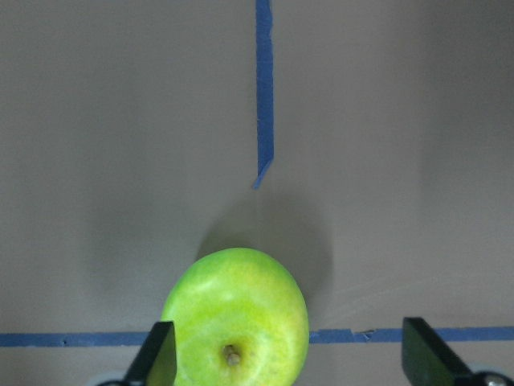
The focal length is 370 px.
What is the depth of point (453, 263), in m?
0.233
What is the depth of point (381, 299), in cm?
23.8
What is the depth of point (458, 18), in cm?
21.0
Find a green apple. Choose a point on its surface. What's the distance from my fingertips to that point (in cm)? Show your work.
Where the fingertips would meet: pixel (286, 327), depth ≈ 16.0 cm
Green apple: pixel (236, 309), depth ≈ 17.6 cm
Forward = object depth - fingertip depth = 17.6 - 16.0 = 1.6 cm
Right of the fingertips ≈ -2.2 cm
Down from the fingertips ≈ -0.3 cm
Straight-line distance = sqrt(forward^2 + right^2 + down^2) = sqrt(1.6^2 + (-2.2)^2 + (-0.3)^2) = 2.7 cm
